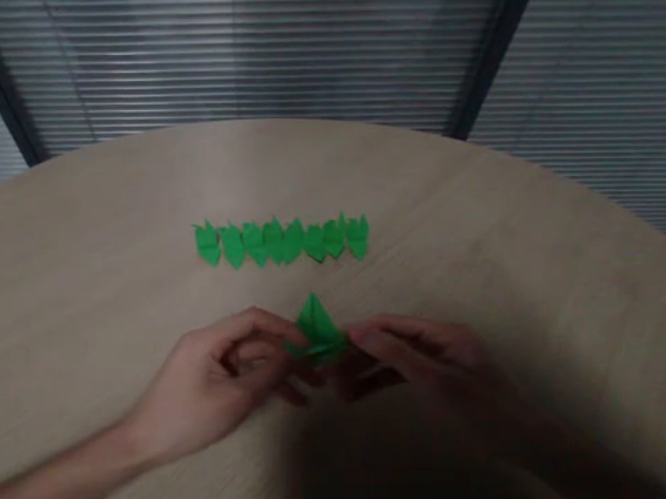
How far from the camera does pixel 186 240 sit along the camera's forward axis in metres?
0.472

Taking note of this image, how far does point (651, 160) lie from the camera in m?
1.373

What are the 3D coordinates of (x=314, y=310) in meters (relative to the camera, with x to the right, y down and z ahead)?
(-0.014, 0.052, 0.281)

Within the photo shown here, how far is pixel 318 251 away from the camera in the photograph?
476 mm

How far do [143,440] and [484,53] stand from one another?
114.9cm

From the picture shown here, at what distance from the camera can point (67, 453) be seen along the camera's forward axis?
8.84 inches

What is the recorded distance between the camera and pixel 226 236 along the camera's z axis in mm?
462

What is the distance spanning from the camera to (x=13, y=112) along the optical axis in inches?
35.76

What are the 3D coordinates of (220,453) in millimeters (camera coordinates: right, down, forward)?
(-76, 181, 283)

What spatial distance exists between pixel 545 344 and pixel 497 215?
23.8 centimetres

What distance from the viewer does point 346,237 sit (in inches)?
19.28

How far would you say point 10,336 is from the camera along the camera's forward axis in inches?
13.08

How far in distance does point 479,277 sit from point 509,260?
0.181 ft

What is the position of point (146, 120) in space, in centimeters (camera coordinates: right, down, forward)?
(-49.7, -46.1, 106.9)

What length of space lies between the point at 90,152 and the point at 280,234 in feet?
1.462

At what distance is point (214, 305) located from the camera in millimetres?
402
